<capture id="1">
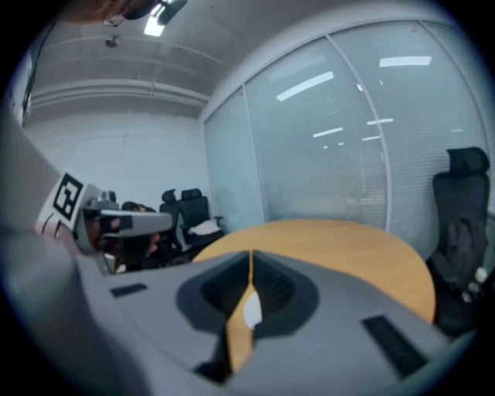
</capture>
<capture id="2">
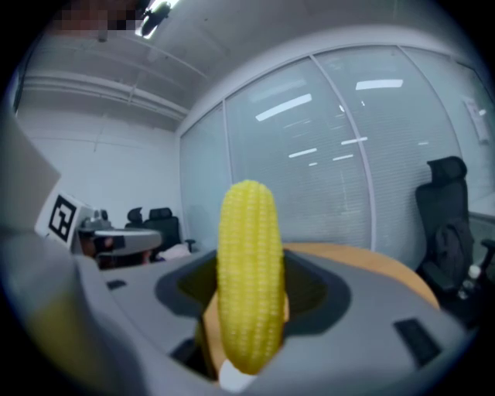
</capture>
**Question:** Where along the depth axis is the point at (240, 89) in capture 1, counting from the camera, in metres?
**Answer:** 1.19 m

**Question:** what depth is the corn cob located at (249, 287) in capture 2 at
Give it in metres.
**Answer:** 0.06 m

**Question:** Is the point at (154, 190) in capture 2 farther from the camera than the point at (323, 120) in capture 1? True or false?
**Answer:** true

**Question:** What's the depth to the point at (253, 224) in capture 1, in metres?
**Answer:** 1.37 m

